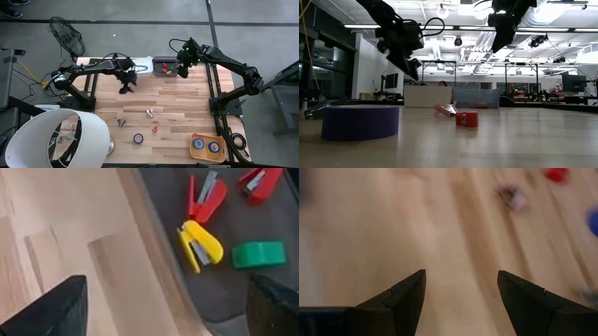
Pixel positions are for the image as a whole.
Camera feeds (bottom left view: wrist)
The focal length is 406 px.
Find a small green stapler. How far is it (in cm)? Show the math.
Position in the image: (258, 253)
Edge pixels: (231, 255), (285, 255)
Size in the image = 285 - 231 = 54 px
Real size ≈ 4.0 cm
Distance = focal length * real size / size in the image = 406 * 4.0 / 54 = 30.1 cm
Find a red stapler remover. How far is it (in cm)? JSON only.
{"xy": [264, 180], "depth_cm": 32.3}
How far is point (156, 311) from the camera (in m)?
0.318
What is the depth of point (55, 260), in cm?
32.4
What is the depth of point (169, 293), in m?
0.321
